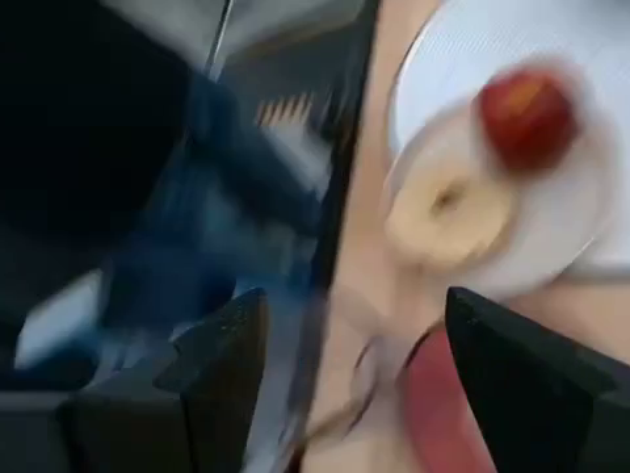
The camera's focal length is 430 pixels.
Q1. Which object has the greater depth, the surface at 587,270 or the surface at 313,225? Answer in JSON.
A1. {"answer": "surface at 313,225"}

Q2. does the surface at 410,259 exceed 0.9 m in distance from the camera
Answer in JSON.
A2. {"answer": false}

Q3. Can you tell how far the surface at 595,252 is from the camera (m)? Answer in JSON.
A3. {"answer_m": 0.303}

